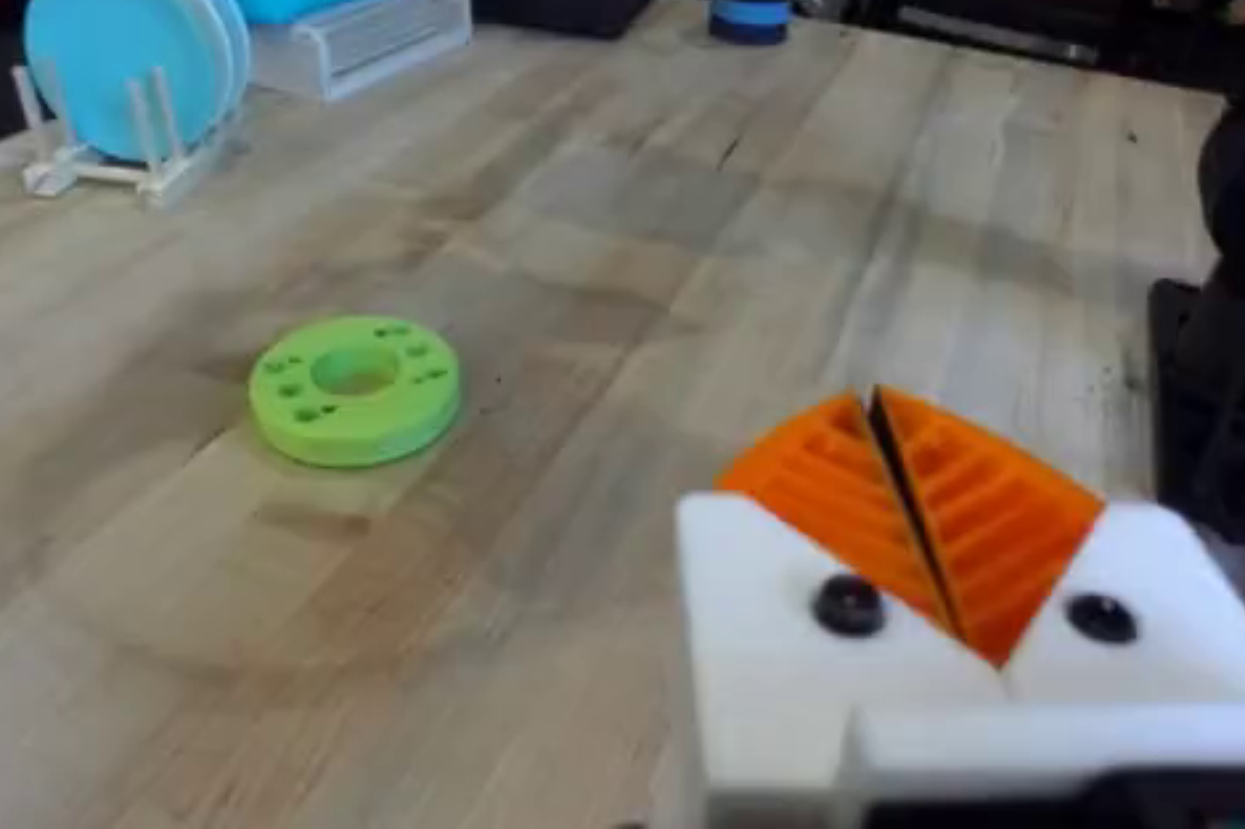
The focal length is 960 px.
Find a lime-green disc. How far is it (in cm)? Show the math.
Position in the image: (358, 377)
Edges: (250, 393), (459, 393)
Apparent size = 459 − 250 = 209 px
True size ≈ 8.8 cm
Distance from the camera = focal length × true size ÷ apparent size = 960 × 8.8 ÷ 209 = 40.4 cm
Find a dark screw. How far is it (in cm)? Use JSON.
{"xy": [846, 602], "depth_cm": 11.2}
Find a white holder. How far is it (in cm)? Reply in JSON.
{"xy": [176, 162], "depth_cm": 58.1}
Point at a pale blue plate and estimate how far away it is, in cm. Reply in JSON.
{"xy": [115, 30], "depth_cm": 56.4}
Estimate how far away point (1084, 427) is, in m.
0.462
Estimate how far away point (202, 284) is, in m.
0.508
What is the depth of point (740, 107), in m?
0.756
